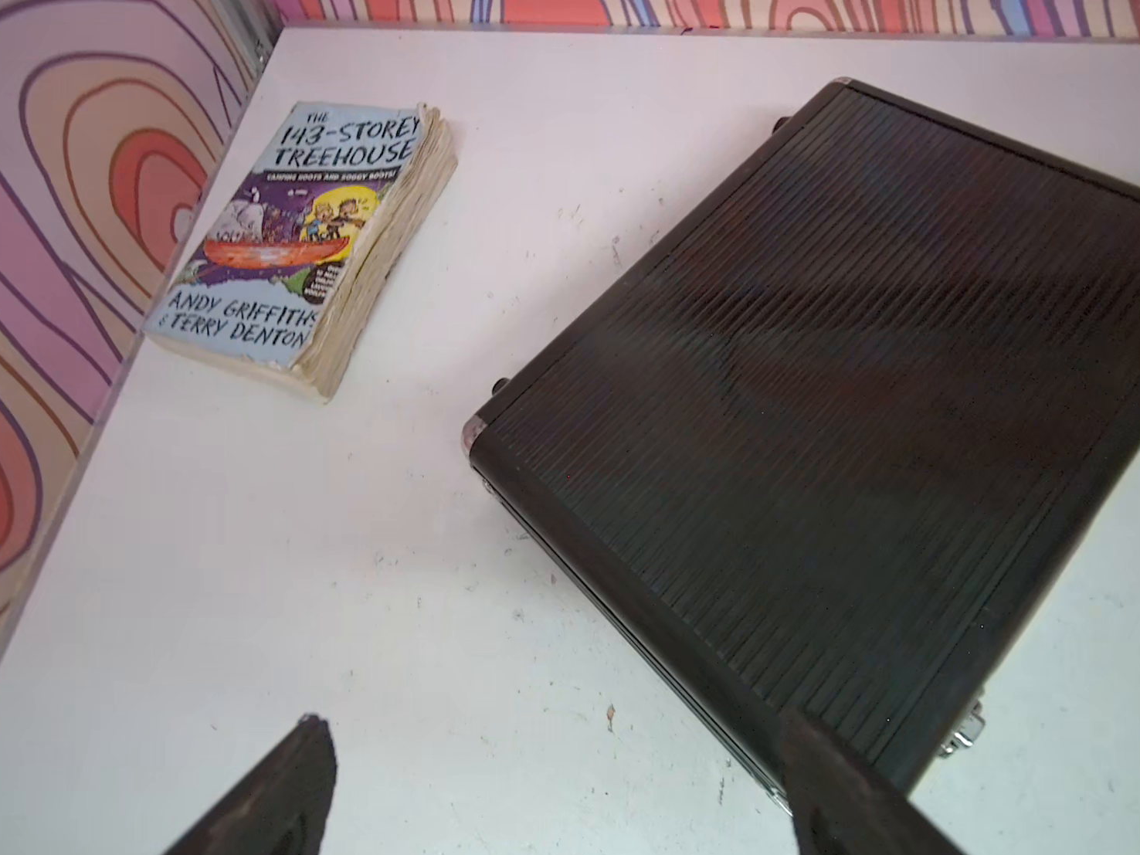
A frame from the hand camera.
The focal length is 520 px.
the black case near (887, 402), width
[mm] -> 210mm
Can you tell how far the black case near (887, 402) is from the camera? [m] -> 0.218m
